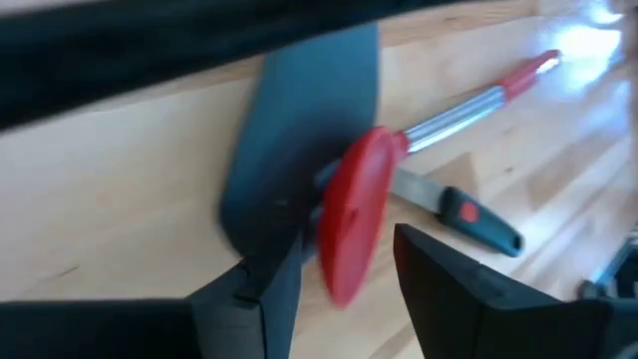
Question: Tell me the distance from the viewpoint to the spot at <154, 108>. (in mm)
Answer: 131

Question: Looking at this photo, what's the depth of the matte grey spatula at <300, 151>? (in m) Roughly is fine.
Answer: 0.16

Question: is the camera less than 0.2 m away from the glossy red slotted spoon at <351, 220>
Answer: yep

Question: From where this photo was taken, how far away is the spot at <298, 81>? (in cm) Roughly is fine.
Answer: 16

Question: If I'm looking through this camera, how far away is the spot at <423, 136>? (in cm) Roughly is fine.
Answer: 20

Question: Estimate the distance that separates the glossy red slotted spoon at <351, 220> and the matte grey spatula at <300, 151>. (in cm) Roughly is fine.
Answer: 6

